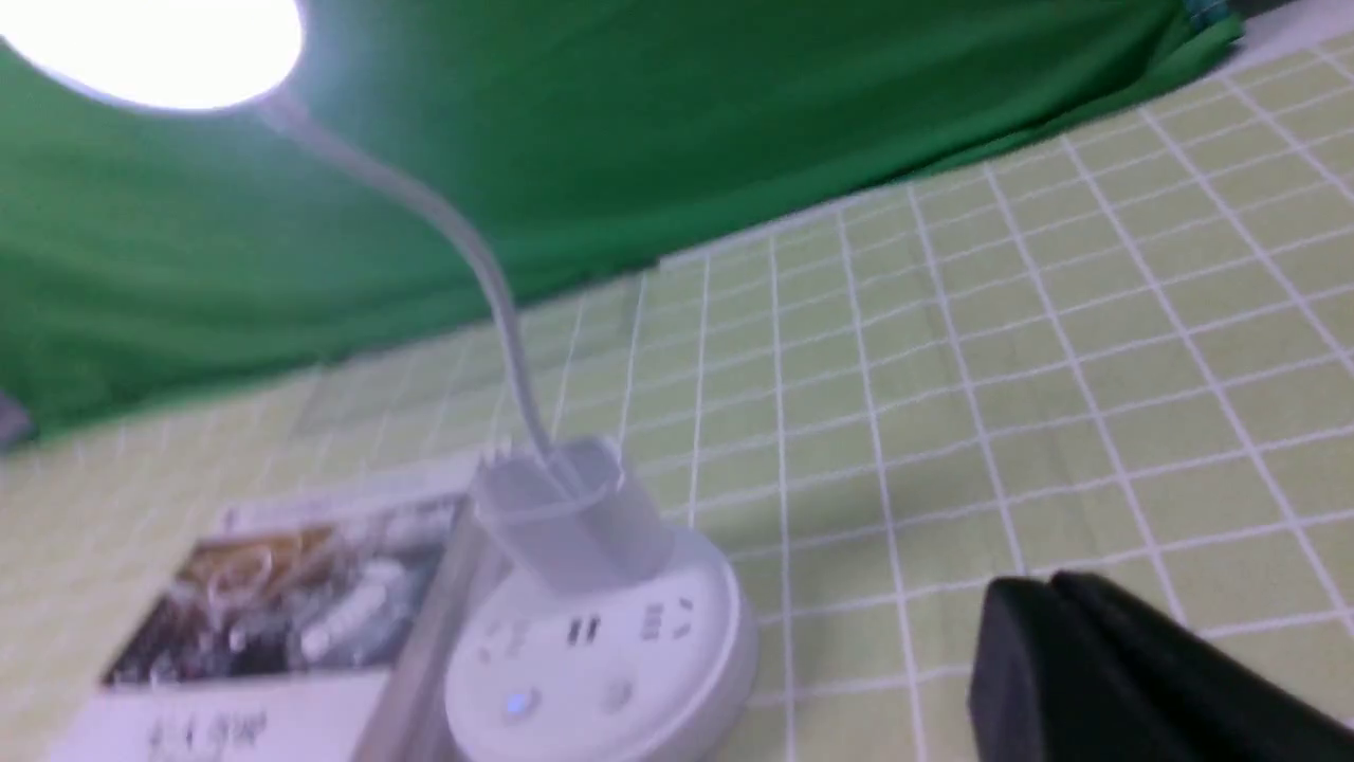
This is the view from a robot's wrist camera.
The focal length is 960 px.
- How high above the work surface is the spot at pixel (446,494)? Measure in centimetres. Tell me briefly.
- The spot at pixel (446,494) is 4.0 centimeters above the work surface.
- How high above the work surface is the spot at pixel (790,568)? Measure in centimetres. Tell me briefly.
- Relative to the work surface, the height of the spot at pixel (790,568) is 0.0 centimeters.
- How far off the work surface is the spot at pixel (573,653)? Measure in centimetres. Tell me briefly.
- Relative to the work surface, the height of the spot at pixel (573,653) is 3.1 centimeters.
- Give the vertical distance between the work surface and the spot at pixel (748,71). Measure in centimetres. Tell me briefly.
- Relative to the work surface, the height of the spot at pixel (748,71) is 10.3 centimeters.
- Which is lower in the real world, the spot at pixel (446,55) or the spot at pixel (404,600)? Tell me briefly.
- The one that's lower is the spot at pixel (404,600).
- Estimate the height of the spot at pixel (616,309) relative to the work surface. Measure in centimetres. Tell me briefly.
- Relative to the work surface, the height of the spot at pixel (616,309) is 0.0 centimeters.
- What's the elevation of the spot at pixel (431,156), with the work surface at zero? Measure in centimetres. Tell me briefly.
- Relative to the work surface, the height of the spot at pixel (431,156) is 12.8 centimeters.
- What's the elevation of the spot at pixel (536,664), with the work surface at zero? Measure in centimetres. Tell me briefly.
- The spot at pixel (536,664) is 3.1 centimeters above the work surface.
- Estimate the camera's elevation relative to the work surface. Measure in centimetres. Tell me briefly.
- The lens's height over the work surface is 32.0 centimeters.
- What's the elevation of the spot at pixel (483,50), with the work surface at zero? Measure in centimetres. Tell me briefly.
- Relative to the work surface, the height of the spot at pixel (483,50) is 17.7 centimeters.
